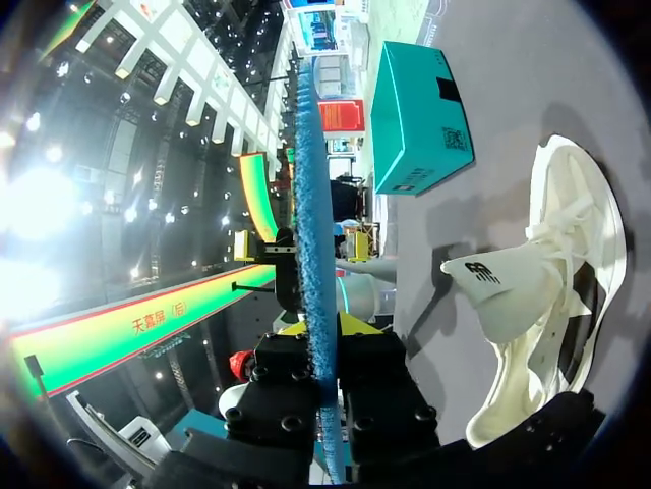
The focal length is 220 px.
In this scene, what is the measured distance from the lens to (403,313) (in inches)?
30.74

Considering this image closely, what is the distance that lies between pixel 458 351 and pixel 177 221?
6410 mm

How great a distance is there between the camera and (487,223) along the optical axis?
0.285 metres

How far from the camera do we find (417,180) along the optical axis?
48.6cm

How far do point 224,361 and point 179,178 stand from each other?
6.527 m

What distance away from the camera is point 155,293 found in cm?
390.0

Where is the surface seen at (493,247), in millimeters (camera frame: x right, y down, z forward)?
(257, 20, 268)

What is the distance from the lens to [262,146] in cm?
782.9

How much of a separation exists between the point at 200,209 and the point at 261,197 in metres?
2.345

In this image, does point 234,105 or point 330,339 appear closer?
point 330,339

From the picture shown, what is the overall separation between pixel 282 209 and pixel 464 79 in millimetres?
8070

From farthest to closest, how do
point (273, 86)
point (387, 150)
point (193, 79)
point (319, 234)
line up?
point (273, 86), point (193, 79), point (387, 150), point (319, 234)

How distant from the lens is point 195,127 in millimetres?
5027

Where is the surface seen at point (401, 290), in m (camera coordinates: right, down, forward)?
(0.295, 0.235, 0.841)

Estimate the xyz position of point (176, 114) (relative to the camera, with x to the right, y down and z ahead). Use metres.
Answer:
(-4.292, -3.338, 4.194)

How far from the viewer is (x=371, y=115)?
655 millimetres

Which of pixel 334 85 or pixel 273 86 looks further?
pixel 273 86

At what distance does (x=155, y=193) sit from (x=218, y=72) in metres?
4.516

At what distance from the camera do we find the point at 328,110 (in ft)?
22.247

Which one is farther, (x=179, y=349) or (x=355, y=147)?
(x=355, y=147)

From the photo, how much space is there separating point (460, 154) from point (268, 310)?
27.164ft

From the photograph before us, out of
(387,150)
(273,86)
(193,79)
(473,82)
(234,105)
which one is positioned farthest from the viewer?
(273,86)

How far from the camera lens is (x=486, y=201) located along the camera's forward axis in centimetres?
28.5
